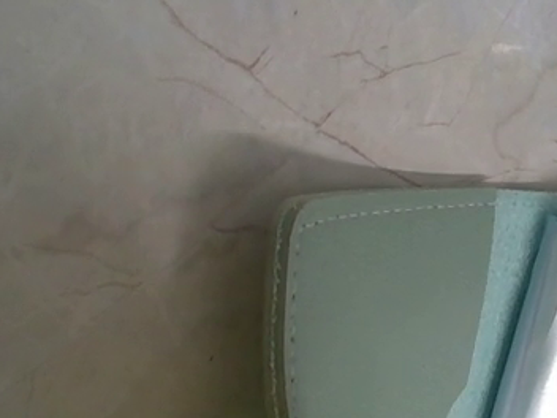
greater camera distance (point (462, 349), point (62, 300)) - point (462, 349)
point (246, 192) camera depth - 89 mm
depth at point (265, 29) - 84 mm
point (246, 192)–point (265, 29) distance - 22 mm
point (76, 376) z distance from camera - 82 mm
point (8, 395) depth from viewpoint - 77 mm
